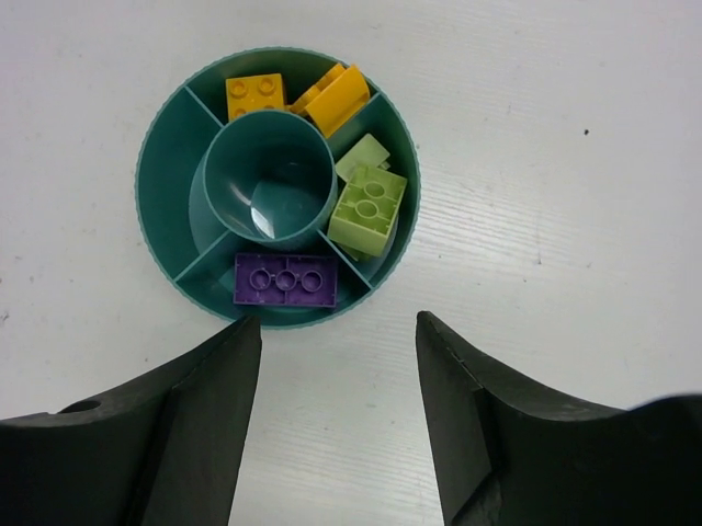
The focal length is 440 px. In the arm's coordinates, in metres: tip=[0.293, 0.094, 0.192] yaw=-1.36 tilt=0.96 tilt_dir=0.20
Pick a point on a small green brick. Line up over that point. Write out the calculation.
Small green brick: at (364, 216)
Spot straight below the gripper: (342, 316)
Error right in the picture ≈ 0.012 m
Error up in the picture ≈ 0.053 m
Picture right, in the arm's axes = (cos(yaw), sin(yaw)) = (cos(-1.36), sin(-1.36)) = (0.209, -0.978)
Picture up, in the arm's axes = (-sin(yaw), cos(yaw)) = (0.978, 0.209)
Move = error right × picture right + error up × picture up = 0.012 × (0.209, -0.978) + 0.053 × (0.978, 0.209) = (0.054, -0.001) m
Goal = tip + move = (0.293, 0.094) + (0.054, -0.001) = (0.347, 0.093) m
Length of the move = √(0.054² + (-0.001)²) = 0.054 m
Already lined up (within 0.02 m)? 0.054 ≥ 0.02, so no
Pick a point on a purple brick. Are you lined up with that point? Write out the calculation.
Purple brick: at (267, 278)
Spot straight below the gripper: (342, 316)
Error right in the picture ≈ -0.047 m
Error up in the picture ≈ 0.022 m
Picture right, in the arm's axes = (cos(yaw), sin(yaw)) = (cos(-1.36), sin(-1.36)) = (0.209, -0.978)
Picture up, in the arm's axes = (-sin(yaw), cos(yaw)) = (0.978, 0.209)
Move = error right × picture right + error up × picture up = -0.047 × (0.209, -0.978) + 0.022 × (0.978, 0.209) = (0.012, 0.051) m
Goal = tip + move = (0.293, 0.094) + (0.012, 0.051) = (0.305, 0.145) m
Length of the move = √(0.012² + 0.051²) = 0.052 m
Lined up (within 0.02 m)? 0.052 ≥ 0.02, so no
